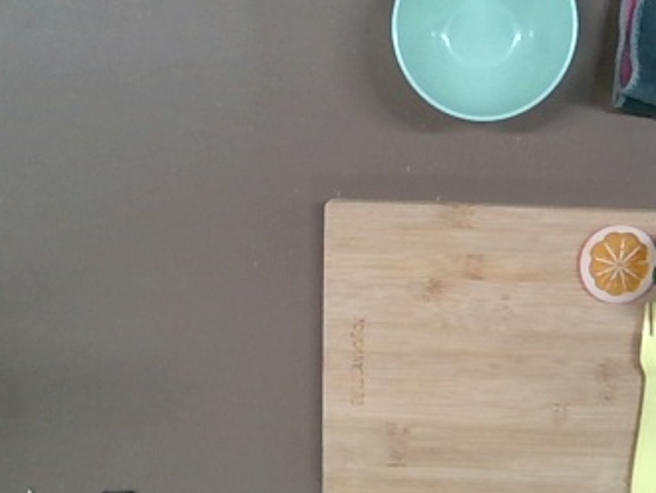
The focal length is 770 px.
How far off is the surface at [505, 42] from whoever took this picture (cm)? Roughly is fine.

52 centimetres

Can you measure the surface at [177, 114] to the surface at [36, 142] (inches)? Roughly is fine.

4 inches

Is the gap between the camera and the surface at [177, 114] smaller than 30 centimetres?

no

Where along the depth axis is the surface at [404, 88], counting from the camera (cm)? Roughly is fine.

55 centimetres

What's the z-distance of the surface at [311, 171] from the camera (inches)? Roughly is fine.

23 inches

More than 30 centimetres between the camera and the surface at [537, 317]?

yes

